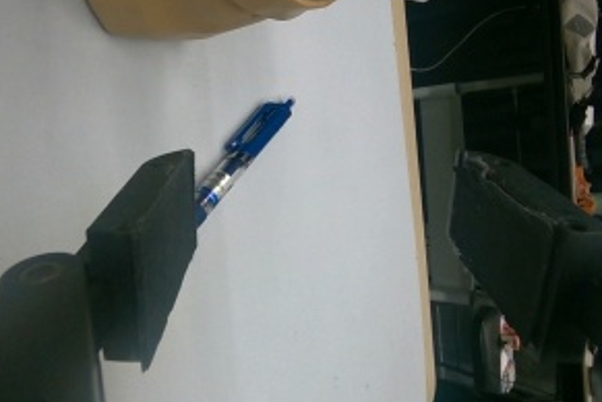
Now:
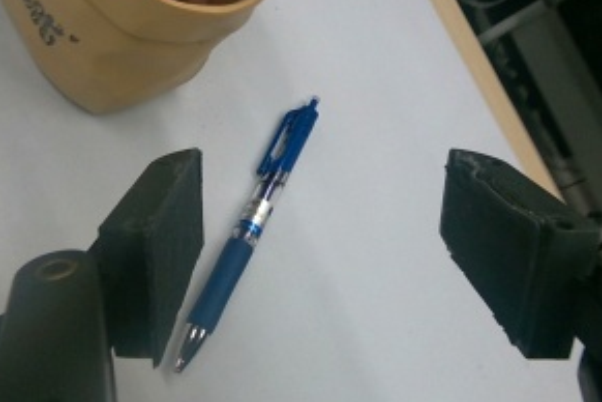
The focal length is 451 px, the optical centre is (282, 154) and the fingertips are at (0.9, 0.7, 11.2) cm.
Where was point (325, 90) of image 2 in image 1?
[298, 96]
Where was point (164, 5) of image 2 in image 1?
out of view
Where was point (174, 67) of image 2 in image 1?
[218, 26]
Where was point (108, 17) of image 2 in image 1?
out of view
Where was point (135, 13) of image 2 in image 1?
out of view
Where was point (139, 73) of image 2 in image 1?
[185, 17]
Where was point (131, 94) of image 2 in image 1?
[159, 30]
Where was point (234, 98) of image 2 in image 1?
[228, 70]
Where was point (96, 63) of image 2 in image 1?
out of view
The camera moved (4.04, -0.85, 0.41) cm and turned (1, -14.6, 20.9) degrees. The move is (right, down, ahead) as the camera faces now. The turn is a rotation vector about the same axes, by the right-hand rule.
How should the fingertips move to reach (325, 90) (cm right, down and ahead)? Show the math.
Match in image 1: (298, 96)
Lens distortion: small
Without the rotation = (298, 96) rotated by (-1, 14.6, -20.9) degrees = (392, 79)
Disparity in x = 392 - 325 = 67 px
Pixels from centre = 392 - 282 = 110 px
Depth = (focal length · move right - pixels from centre · move ahead) / disparity = (451 · 4.04 - 110 · 0.41) / 67 = (1822.04 - 45.1) / 67 = 1776.94 / 67 = 26.5 cm
Right of the camera = (x - centre x) · depth / focal length = (325 - 282) · 26.5 / 451 = 2.5 cm
Down from the camera = (y - centre y) · depth / focal length = (90 - 154) · 26.5 / 451 = -3.8 cm
Offset = (right, down, depth) - fingertips = (2.5, -3.8, 26.5) - (0.9, 0.7, 11.2) = (1.6, -4.5, 15.3) cm
If I closed now, would that point be between the fingertips? no
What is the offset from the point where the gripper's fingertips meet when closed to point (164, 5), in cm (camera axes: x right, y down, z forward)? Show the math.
Match in image 1: out of view, so can't triangulate
Estimated depth ≈ 12.1 cm
Right of the camera = (x - centre x) · depth / focal length = (164 - 282) · 12.1 / 451 = -3.2 cm
Down from the camera = (y - centre y) · depth / focal length = (5 - 154) · 12.1 / 451 = -4.0 cm
Offset = (right, down, depth) - fingertips = (-3.2, -4.0, 12.1) - (0.9, 0.7, 11.2) = (-4.1, -4.7, 0.9) cm
If I closed now, would that point be between the fingertips? no
